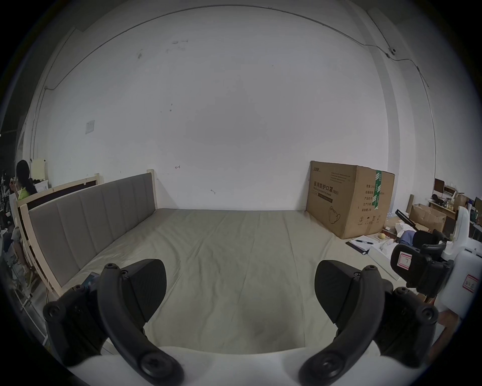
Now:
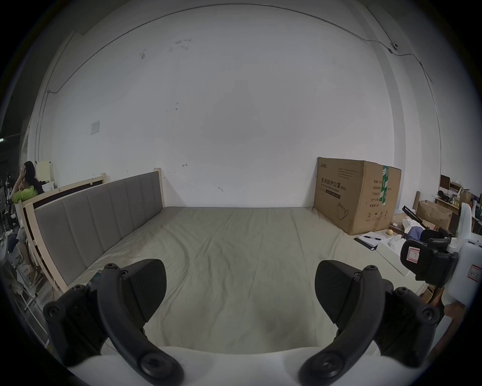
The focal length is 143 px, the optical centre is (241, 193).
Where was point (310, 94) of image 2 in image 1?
[305, 97]
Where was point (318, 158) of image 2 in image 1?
[312, 162]
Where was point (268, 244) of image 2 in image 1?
[259, 247]
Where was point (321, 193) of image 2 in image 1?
[314, 197]
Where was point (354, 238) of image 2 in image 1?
[346, 242]
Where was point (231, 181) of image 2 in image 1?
[223, 184]
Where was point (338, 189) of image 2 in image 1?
[331, 193]
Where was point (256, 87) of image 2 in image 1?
[251, 89]
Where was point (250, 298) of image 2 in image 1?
[240, 302]
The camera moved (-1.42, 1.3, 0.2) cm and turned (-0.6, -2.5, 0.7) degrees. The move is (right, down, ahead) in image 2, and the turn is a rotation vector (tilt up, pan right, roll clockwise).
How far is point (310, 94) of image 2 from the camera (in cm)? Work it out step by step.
In image 1: (305, 97)
Lens distortion: too large to triangulate
Depth by eye: about 106.0 cm
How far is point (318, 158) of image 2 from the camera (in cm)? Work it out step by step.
In image 1: (312, 162)
Lens distortion: too large to triangulate
Depth by eye: about 122.0 cm
